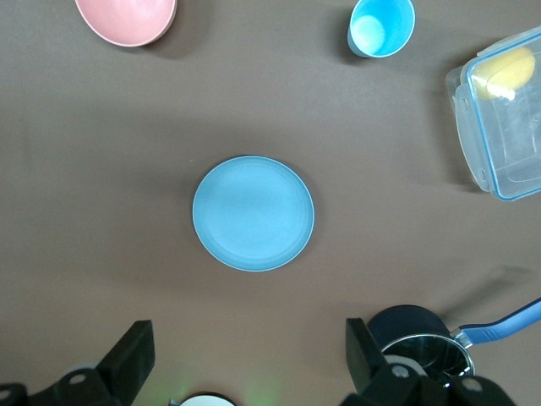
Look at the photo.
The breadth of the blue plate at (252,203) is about 7.9 in.
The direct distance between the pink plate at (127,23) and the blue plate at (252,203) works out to 12.6 in.
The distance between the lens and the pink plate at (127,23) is 18.2 in.
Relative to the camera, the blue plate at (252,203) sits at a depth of 21.5 in.
